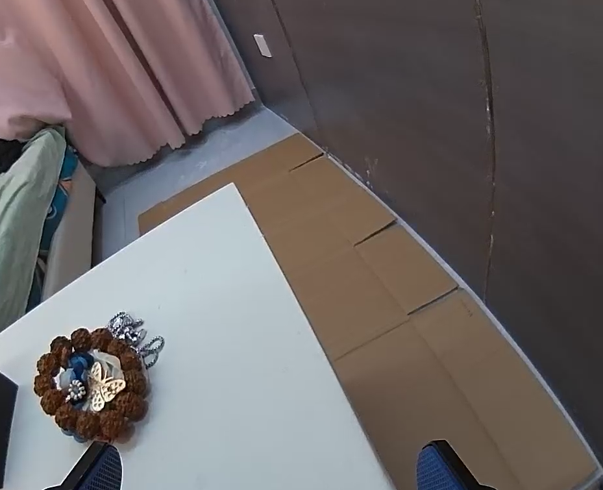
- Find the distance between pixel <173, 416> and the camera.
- 238 mm.
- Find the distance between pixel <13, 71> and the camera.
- 1179 mm.
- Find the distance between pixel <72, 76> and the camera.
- 1339 mm.
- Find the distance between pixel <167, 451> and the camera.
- 218 mm.
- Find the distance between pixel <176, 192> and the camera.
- 1469 mm.
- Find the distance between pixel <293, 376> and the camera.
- 232 mm.
